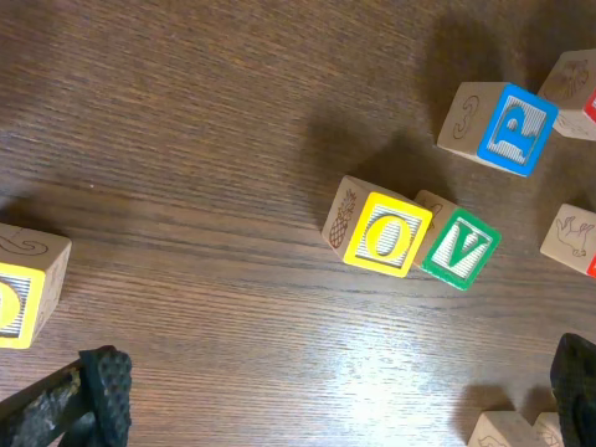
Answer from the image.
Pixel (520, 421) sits 245 millimetres from the camera.
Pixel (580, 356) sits 76 millimetres from the camera.
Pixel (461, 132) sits 166 millimetres from the camera.
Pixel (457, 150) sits 166 millimetres from the camera.
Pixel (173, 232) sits 169 millimetres from the camera.
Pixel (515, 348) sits 236 millimetres from the camera.
